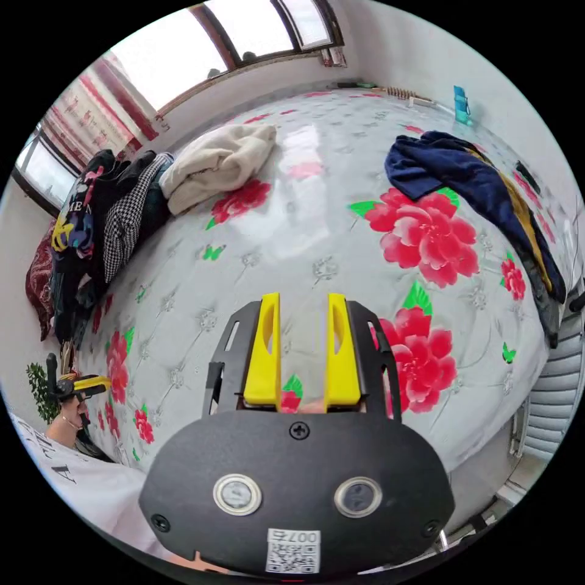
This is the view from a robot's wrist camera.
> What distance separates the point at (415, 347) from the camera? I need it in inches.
6.8 in
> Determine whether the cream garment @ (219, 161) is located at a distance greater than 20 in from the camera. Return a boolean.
False
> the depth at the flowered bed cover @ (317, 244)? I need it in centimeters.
25.1 cm
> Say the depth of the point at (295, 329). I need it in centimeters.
21.8 cm
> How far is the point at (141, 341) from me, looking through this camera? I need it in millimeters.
286 mm
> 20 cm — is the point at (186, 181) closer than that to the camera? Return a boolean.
False
